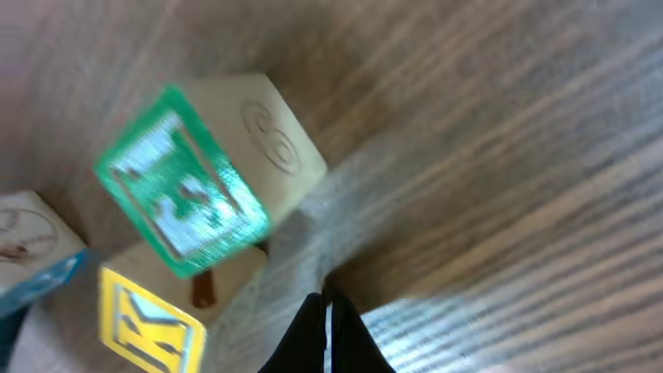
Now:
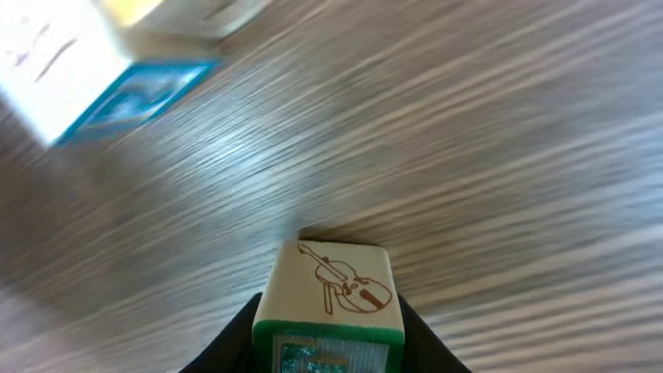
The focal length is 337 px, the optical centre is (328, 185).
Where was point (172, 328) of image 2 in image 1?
out of view
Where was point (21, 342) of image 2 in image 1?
out of view
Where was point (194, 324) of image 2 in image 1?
out of view
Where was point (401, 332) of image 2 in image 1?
on the gripper
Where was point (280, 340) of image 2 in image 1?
moved
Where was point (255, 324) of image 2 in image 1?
on the gripper
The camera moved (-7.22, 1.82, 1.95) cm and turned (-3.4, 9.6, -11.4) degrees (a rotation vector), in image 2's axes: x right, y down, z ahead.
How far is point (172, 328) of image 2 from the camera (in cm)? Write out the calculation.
Match in image 1: out of view, so can't triangulate
Estimated depth ~ 12.5 cm
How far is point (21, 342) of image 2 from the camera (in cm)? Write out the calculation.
Match in image 1: out of view, so can't triangulate
Estimated depth ~ 15.3 cm
